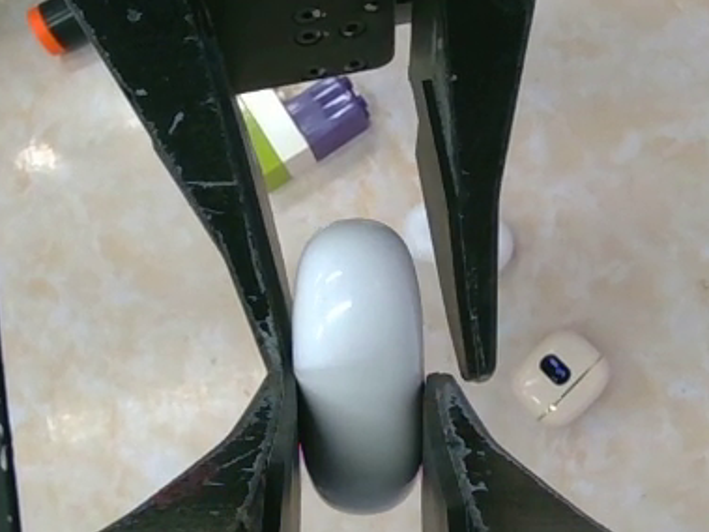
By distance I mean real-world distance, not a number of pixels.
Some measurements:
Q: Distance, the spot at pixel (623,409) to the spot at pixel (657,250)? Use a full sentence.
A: The estimated distance from the spot at pixel (657,250) to the spot at pixel (623,409) is 10.0 cm.
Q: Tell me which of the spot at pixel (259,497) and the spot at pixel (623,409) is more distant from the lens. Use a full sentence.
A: From the camera's viewpoint, the farther of the spot at pixel (259,497) and the spot at pixel (623,409) is the spot at pixel (623,409).
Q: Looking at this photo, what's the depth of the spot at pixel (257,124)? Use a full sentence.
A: The spot at pixel (257,124) is at a depth of 49.8 cm.
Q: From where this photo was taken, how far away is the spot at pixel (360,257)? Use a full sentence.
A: The spot at pixel (360,257) is at a depth of 14.1 cm.
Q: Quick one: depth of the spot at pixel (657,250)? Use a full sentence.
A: Measured from the camera, the spot at pixel (657,250) is 48.9 cm away.
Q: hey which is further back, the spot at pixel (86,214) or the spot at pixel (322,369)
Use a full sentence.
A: Measured from the camera, the farther of the spot at pixel (86,214) and the spot at pixel (322,369) is the spot at pixel (86,214).
